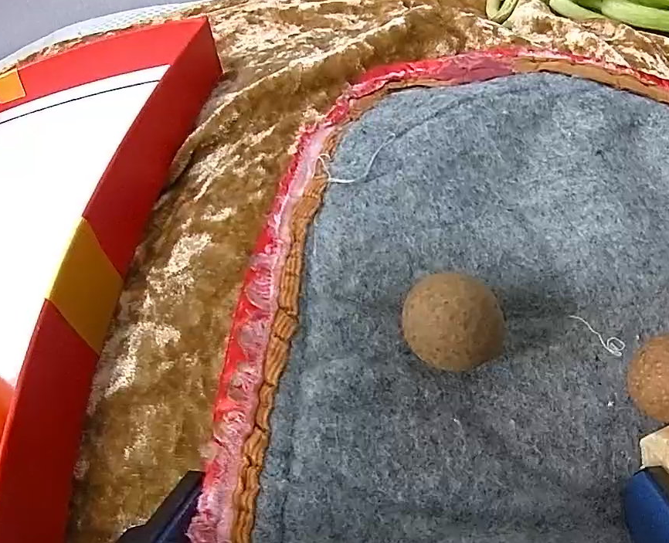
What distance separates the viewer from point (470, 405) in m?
0.10

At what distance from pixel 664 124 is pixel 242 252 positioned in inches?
5.83

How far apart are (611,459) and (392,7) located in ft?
0.76

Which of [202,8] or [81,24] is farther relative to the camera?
[81,24]

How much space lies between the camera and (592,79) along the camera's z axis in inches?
5.64

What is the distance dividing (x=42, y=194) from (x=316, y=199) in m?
0.13

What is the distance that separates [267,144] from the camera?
16.1cm

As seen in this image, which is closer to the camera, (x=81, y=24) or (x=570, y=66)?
(x=570, y=66)

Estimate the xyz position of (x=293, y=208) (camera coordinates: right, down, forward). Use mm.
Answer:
(-12, -17, 129)

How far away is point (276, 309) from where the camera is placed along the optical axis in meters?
0.11

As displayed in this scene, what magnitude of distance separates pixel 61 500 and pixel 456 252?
4.82 inches

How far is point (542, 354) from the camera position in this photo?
10.4 centimetres

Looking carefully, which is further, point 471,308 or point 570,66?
point 570,66

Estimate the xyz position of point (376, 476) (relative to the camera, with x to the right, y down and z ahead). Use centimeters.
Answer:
(0.8, 4.2, 9.2)

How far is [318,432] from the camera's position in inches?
3.88

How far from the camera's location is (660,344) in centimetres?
8.9

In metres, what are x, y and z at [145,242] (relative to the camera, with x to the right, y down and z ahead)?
(-0.062, -0.011, 0.146)

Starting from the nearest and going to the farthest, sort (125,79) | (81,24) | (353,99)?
(353,99) → (125,79) → (81,24)

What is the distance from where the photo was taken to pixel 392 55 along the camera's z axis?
0.18 metres

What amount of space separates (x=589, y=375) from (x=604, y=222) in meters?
0.04

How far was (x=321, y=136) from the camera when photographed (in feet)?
0.48

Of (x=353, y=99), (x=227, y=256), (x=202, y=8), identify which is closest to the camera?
(x=227, y=256)

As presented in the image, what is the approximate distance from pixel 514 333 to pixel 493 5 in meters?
0.21
